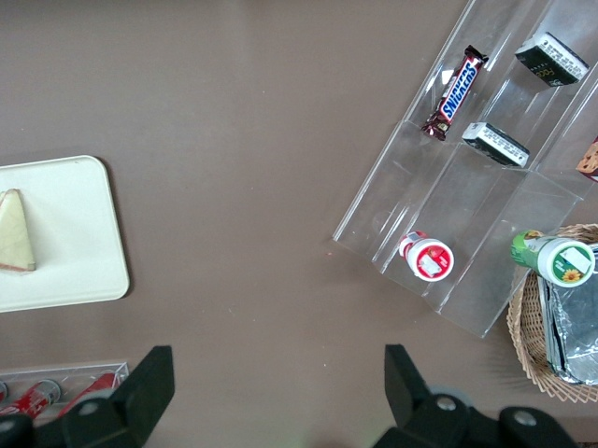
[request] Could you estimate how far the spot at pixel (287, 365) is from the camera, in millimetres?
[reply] 659 mm
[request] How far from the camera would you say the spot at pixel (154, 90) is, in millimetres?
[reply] 596 mm
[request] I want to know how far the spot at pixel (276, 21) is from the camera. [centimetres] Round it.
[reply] 57 cm
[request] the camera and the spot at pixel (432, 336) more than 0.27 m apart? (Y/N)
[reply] Y
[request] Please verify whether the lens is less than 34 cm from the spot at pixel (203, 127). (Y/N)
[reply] N
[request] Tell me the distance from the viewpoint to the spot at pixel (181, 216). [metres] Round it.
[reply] 0.62 m
